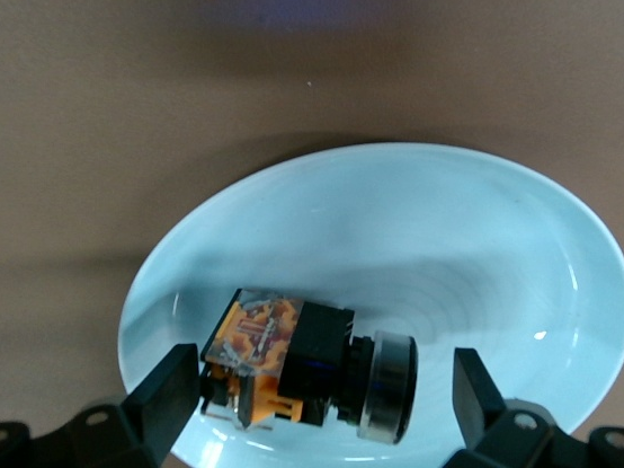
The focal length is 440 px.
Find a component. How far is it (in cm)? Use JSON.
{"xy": [282, 355], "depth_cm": 13.6}
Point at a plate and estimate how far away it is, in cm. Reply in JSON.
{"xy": [452, 247], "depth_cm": 15.6}
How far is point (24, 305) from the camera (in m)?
0.157
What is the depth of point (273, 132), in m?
0.133
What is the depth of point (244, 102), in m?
0.128
